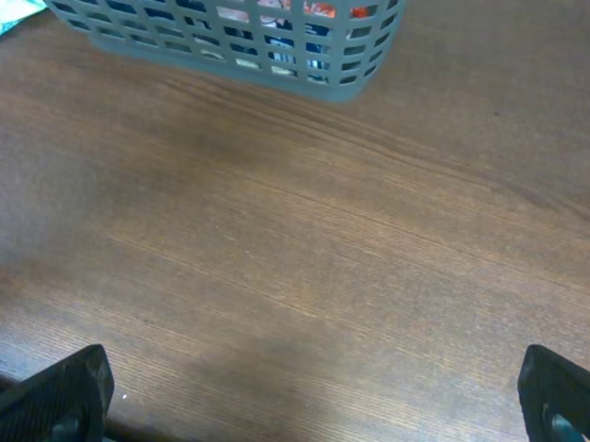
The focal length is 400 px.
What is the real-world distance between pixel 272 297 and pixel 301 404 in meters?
0.096

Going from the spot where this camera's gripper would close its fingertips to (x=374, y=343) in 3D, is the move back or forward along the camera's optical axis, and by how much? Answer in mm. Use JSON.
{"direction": "forward", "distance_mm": 261}

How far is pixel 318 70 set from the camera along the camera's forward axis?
0.376 meters

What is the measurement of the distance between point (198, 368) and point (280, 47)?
11.63 inches

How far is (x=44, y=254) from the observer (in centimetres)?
39.4

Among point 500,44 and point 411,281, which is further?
point 500,44

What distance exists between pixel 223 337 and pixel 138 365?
0.077m

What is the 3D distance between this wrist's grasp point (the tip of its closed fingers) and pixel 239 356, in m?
0.282

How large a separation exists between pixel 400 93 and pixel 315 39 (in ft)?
0.473

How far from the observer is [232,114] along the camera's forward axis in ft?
1.423

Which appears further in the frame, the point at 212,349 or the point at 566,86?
the point at 566,86

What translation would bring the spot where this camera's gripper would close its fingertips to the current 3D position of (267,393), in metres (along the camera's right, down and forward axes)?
(-0.029, 0.115, 0.252)

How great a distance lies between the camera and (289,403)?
1.128 ft

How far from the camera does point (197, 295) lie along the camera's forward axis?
0.376 m

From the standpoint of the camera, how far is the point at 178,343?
363mm

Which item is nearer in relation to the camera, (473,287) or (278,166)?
(473,287)

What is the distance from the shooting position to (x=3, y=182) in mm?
419

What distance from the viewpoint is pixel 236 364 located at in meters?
0.356

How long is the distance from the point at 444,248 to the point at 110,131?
36.6 cm

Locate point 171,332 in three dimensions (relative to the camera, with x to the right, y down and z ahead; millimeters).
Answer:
(-111, 101, 366)

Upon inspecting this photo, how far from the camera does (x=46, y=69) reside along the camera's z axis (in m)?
0.461

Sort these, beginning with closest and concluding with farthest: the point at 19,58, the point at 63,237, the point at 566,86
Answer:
the point at 63,237
the point at 566,86
the point at 19,58

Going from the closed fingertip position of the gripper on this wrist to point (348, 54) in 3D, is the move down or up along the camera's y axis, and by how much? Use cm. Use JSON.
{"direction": "up", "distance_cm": 18.2}

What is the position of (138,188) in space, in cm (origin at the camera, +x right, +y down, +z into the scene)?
(-15.7, -3.3, 41.1)

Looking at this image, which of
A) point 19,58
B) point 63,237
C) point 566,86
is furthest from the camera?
point 19,58

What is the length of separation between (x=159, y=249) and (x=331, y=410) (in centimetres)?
21.6

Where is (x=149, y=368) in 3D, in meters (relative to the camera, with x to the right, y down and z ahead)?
(-0.128, 0.130, 0.357)
